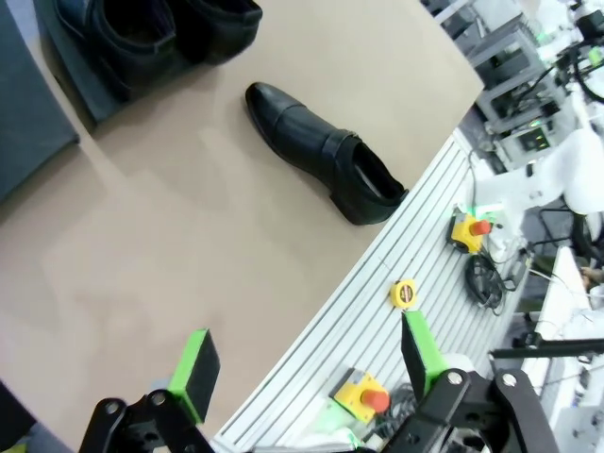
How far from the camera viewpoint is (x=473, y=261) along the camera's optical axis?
832mm

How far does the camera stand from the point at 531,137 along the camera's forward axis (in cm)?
238.4

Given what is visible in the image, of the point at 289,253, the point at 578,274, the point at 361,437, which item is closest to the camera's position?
the point at 289,253

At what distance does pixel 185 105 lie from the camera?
1.421ft

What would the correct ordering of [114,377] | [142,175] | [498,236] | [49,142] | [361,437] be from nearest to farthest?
[49,142] < [114,377] < [142,175] < [361,437] < [498,236]

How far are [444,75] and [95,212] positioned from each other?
80.2 centimetres

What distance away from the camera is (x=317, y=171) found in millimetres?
465

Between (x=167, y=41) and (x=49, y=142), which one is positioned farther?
(x=49, y=142)

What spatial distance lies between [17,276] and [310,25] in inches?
24.63

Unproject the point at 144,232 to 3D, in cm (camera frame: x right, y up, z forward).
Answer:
(-19.3, 0.0, 38.3)

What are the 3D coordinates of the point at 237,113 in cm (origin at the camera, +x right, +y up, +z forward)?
(-9.7, 17.1, 46.8)

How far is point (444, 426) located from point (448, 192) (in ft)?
2.867

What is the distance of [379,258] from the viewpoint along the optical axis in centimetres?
71.8

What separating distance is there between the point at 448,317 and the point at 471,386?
0.784m

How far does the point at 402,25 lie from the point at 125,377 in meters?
0.897

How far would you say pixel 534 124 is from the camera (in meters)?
2.285

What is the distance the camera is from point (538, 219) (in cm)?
266.0

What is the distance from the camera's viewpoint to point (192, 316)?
15.46 inches

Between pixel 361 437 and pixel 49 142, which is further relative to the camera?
pixel 361 437

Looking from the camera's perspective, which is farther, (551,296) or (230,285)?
(551,296)

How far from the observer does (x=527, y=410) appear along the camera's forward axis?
7.4 cm

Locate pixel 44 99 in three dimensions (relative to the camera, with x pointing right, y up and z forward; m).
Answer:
(-0.286, 0.146, 0.279)

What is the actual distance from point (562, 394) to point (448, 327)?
0.643 metres
